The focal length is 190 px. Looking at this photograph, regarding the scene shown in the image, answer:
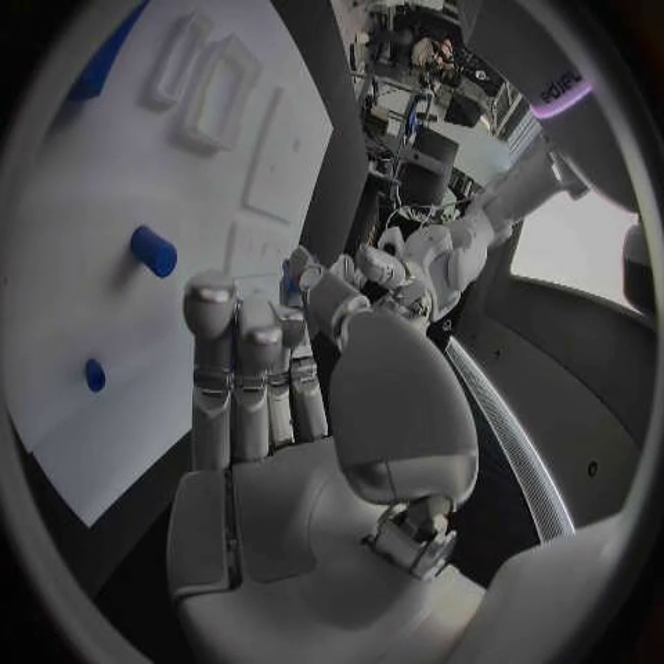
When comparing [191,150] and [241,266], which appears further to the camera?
[241,266]

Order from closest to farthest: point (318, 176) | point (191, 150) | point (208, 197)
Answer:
point (191, 150) < point (208, 197) < point (318, 176)

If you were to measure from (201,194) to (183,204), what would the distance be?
0.061 feet

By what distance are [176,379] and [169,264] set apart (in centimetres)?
13.3

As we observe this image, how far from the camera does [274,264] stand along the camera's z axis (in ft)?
0.90

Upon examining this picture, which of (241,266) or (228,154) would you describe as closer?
(228,154)

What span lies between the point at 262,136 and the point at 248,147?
0.068 feet

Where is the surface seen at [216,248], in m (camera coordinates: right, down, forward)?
(-0.110, -0.067, 0.160)

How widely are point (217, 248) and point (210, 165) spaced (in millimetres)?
66

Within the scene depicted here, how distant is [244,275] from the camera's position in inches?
8.46

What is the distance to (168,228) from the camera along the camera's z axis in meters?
0.10

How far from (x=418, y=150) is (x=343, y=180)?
37.40 inches

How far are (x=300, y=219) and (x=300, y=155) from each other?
0.09 m

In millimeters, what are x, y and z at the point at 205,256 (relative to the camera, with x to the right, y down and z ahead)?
(-115, -57, 151)

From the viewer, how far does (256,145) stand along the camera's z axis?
0.15m

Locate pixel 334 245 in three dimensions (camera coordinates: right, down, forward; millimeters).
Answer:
(23, -214, 555)

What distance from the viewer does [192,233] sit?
0.416 ft

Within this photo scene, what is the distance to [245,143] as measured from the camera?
0.13m

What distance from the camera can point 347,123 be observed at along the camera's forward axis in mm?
303

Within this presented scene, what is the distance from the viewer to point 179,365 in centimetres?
16.1

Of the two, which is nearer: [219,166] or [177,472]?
[219,166]

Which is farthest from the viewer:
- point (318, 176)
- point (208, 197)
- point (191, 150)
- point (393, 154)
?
point (393, 154)

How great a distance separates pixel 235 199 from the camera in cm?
15.7
